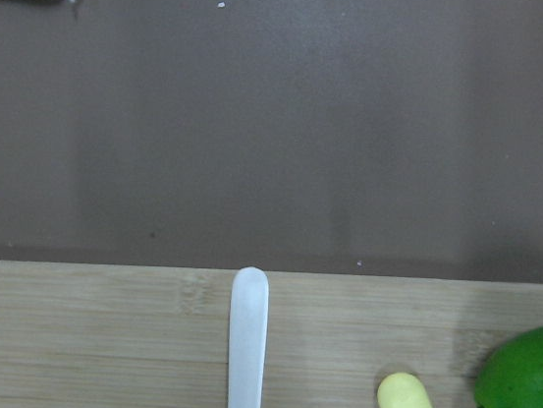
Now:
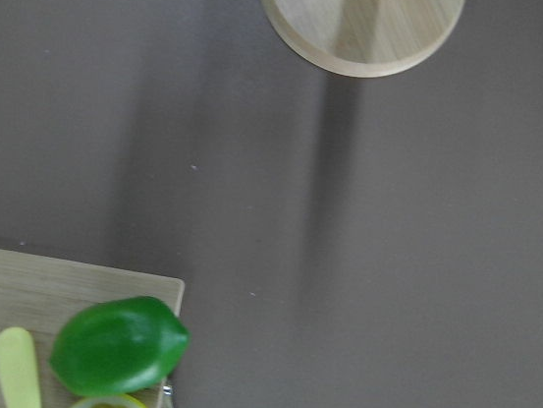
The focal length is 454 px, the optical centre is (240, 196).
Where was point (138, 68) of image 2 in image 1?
[468, 16]
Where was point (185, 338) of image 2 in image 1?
out of view
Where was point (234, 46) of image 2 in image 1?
out of view
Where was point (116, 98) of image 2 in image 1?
[445, 62]
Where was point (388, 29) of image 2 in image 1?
out of view
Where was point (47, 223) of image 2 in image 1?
[386, 235]
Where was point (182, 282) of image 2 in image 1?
out of view
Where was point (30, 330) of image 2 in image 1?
[415, 374]
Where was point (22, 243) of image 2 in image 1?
[359, 263]
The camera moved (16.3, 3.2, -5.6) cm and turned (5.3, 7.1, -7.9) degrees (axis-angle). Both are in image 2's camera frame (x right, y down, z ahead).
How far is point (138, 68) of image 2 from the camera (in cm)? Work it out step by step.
Match in image 1: (468, 16)
Lens distortion: small
With the camera's turn undone = (468, 16) rotated by (-5.3, -7.1, 7.9) degrees = (414, 97)
Disparity in x = 414 − 138 = 276 px
Pixels from centre = 414 − 240 = 174 px
Depth = (focal length × move right − pixels from centre × move ahead) ÷ disparity = (454 × 16.3 − 174 × (-5.6)) ÷ 276 = (7400.2 − (-974.4)) ÷ 276 = 8374.6 ÷ 276 = 30.3 cm
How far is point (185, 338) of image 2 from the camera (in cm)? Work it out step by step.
Match in image 1: out of view, so can't triangulate
Depth by eye ≈ 24.3 cm
